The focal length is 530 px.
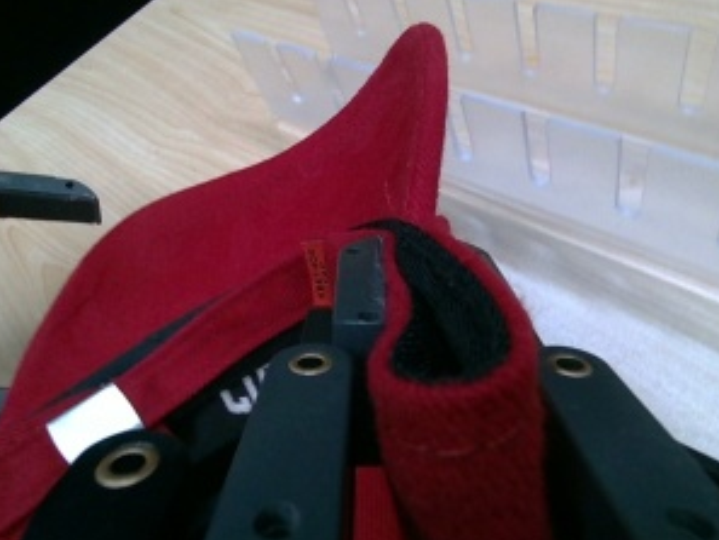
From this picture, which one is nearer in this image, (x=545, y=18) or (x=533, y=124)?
(x=533, y=124)

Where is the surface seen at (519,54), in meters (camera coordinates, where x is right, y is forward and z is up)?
(0.083, 0.269, 0.111)

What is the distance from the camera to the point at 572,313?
229 millimetres

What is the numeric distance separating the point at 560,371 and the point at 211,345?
0.069m

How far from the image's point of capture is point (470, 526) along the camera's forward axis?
2.47 inches

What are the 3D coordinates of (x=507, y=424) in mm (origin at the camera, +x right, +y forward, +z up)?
(18, 63, -18)

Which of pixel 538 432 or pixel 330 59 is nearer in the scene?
pixel 538 432

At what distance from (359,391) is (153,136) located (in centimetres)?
35.4

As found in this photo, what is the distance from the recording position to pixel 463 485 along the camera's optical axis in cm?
6.2

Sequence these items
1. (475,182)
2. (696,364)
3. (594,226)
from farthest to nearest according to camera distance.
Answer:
(475,182) > (594,226) > (696,364)

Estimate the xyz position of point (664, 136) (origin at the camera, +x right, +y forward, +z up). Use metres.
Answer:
(0.149, 0.252, 0.065)

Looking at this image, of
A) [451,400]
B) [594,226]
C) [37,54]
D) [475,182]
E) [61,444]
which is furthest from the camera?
[37,54]

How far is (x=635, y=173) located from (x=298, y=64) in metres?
0.176

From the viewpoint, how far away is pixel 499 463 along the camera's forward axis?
0.205 ft

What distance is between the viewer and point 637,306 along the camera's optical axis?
223 millimetres

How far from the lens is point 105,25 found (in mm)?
590

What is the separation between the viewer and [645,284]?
227 millimetres

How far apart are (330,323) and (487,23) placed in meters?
0.230

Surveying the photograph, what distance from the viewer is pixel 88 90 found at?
0.434 m

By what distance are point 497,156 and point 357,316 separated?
0.588 feet

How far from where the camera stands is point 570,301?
23.3 cm

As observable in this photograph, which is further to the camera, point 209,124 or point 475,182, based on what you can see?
point 209,124

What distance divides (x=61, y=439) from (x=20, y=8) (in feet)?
2.216
